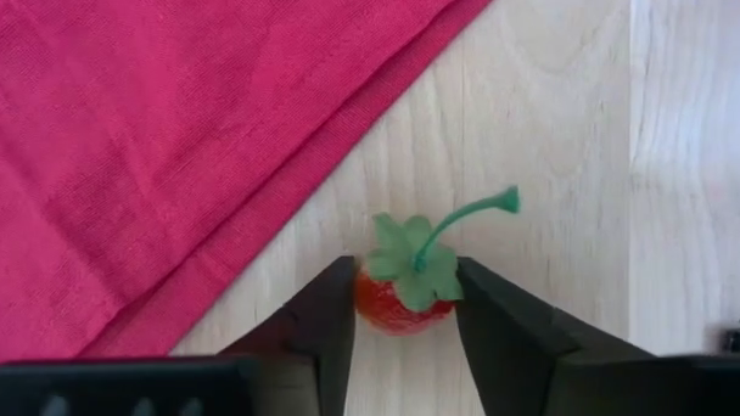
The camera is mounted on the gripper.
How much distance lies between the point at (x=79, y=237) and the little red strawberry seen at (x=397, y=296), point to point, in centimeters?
8.5 centimeters.
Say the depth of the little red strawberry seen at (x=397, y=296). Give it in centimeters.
9.6 centimeters.
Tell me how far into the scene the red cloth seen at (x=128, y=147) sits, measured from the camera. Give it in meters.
0.103 meters.
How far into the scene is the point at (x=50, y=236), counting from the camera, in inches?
4.1 inches.
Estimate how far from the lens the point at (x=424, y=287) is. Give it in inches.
3.7 inches.
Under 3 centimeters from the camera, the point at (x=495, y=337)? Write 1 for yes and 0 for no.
0
